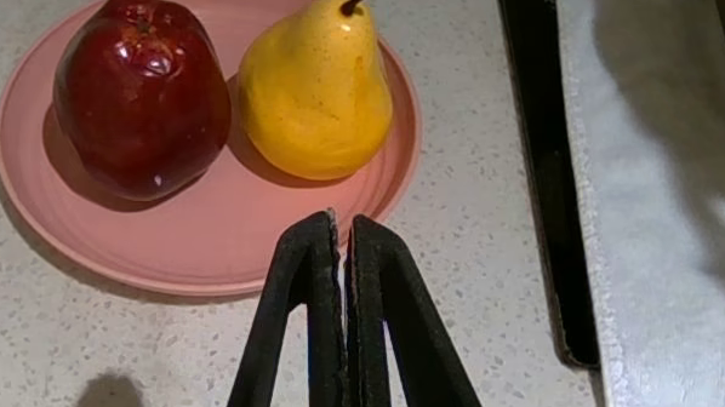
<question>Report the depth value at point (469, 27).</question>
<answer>Estimated at 46.1 cm.</answer>
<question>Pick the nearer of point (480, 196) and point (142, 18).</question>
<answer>It looks like point (142, 18) is nearer.</answer>
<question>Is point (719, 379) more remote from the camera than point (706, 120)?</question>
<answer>no</answer>
